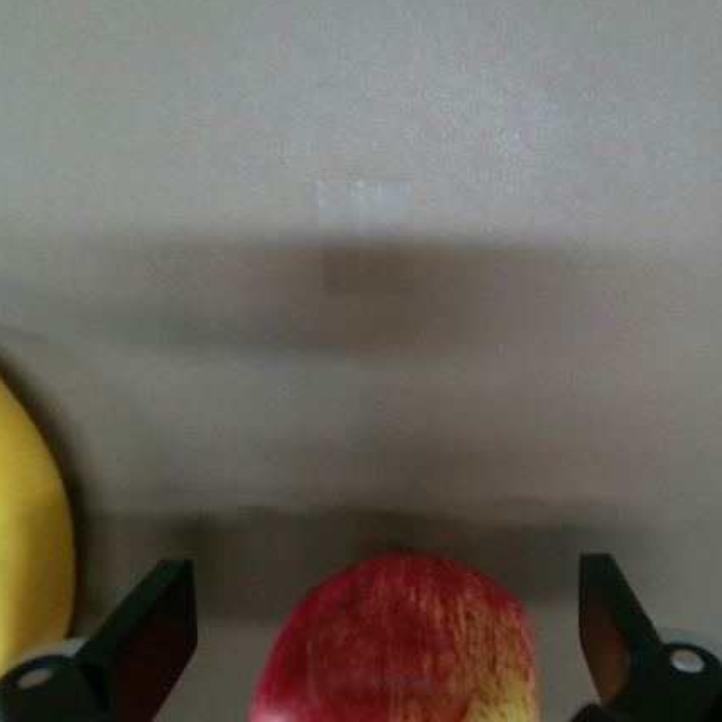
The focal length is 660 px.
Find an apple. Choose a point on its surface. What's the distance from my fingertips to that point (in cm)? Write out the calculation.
Where the fingertips would meet: at (391, 571), depth ~ 16.4 cm
Apple: at (405, 636), depth ~ 14.9 cm
Ahead = object depth - fingertip depth = 14.9 - 16.4 = -1.5 cm
Right of the fingertips ~ 0.4 cm
Down from the fingertips ~ 0.9 cm
Total distance = sqrt(ahead**2 + right**2 + down**2) = sqrt((-1.5)**2 + 0.4**2 + 0.9**2) = 1.8 cm
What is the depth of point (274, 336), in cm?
17.2
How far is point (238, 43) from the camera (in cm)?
15.8
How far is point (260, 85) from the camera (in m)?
0.160
